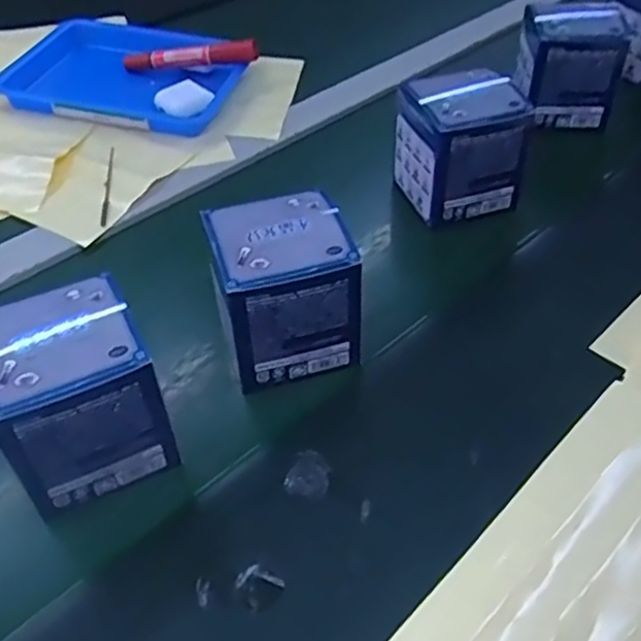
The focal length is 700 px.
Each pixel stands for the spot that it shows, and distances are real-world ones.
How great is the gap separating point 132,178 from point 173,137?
0.07 m

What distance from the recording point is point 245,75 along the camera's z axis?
71.4 centimetres

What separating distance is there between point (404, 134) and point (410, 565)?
0.34 metres

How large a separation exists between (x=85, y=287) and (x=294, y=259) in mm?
116

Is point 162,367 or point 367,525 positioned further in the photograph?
point 162,367

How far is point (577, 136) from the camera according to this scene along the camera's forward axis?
2.142 feet

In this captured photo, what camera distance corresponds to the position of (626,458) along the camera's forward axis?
38.3 centimetres

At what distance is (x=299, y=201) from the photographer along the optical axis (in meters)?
0.44

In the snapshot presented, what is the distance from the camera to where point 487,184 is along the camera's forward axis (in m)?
0.55

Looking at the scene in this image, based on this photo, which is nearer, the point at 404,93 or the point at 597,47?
the point at 404,93

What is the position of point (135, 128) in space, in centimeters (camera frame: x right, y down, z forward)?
(-17.2, -17.9, 65.9)

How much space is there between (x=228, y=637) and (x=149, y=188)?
1.239ft

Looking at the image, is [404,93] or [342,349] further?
[404,93]

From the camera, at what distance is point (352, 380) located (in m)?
0.46

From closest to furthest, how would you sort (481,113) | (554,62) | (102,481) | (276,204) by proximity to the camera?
1. (102,481)
2. (276,204)
3. (481,113)
4. (554,62)

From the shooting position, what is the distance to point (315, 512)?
385 millimetres

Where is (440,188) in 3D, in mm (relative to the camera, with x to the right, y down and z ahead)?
(93, -103, 540)

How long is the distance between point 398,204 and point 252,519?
1.061 ft

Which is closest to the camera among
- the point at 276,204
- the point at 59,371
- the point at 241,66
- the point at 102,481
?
the point at 59,371

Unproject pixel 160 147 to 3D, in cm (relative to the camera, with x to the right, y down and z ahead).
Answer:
(-14.6, -15.7, 64.4)

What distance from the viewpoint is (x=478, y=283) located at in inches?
24.10

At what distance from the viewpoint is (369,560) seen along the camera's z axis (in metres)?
0.36

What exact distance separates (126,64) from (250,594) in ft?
1.90
